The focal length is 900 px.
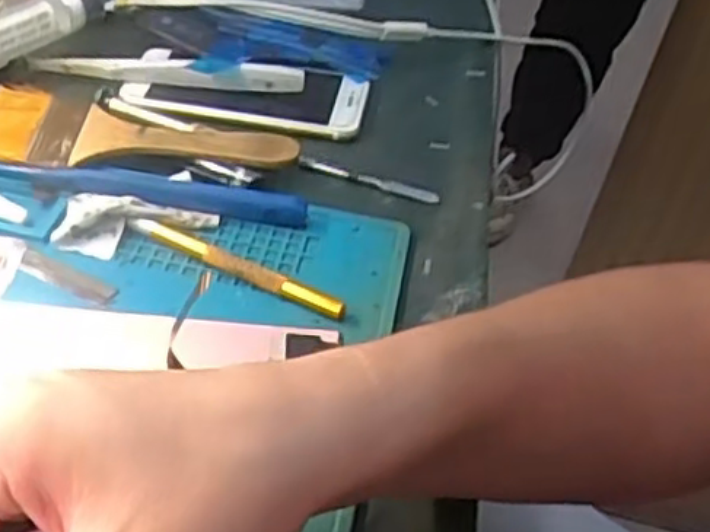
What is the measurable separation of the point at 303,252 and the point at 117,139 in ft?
0.38

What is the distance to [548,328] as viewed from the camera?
0.30 m

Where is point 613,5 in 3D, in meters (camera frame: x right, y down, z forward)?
(0.378, -0.395, 1.511)

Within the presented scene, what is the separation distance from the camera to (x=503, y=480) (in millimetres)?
299

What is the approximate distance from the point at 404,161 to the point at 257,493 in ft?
0.99

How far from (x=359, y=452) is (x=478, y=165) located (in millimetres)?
290

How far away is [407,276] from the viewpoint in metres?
0.41

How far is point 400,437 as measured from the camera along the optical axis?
0.23 m

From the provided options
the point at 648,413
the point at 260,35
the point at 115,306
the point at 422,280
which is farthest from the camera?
the point at 260,35

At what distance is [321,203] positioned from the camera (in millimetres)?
441

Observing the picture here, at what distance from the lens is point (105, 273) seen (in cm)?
38.0

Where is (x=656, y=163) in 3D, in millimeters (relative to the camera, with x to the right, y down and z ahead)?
(334, -114, 1133)

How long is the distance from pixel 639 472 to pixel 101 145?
0.28 m

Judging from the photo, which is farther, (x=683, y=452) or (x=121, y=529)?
(x=683, y=452)

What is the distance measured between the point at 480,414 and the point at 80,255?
20.5 centimetres

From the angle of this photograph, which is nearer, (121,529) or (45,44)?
(121,529)

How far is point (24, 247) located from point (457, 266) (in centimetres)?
19.4

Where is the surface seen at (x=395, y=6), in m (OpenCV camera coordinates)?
(0.027, -0.202, 0.737)

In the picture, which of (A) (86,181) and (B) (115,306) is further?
(A) (86,181)

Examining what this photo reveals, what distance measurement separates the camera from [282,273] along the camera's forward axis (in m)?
0.40

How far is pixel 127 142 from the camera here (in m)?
0.44

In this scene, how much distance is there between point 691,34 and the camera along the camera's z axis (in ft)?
3.79

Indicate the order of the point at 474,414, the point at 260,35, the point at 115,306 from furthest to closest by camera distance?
1. the point at 260,35
2. the point at 115,306
3. the point at 474,414
